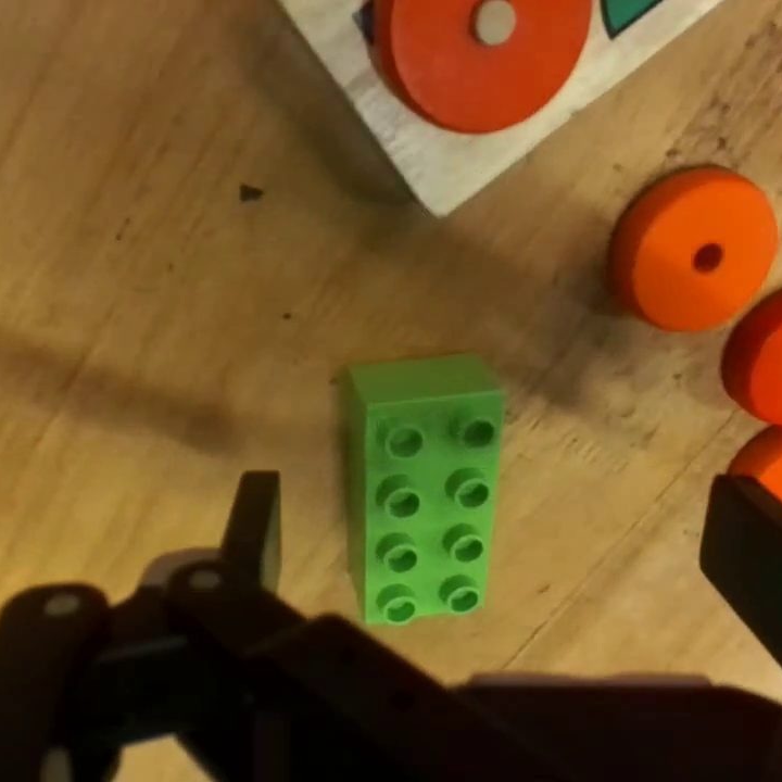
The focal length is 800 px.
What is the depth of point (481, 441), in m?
0.173
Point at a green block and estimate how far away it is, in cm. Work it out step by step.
Location: (427, 494)
Edge pixels: (348, 495), (497, 485)
Span in pixels = √((497 - 348)² + (495 - 485)²) = 149 px
Physical span ≈ 3.3 cm
Depth = focal length · physical span / span in pixels = 800 · 3.3 / 149 = 17.7 cm
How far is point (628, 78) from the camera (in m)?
0.160
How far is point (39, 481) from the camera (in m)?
0.178
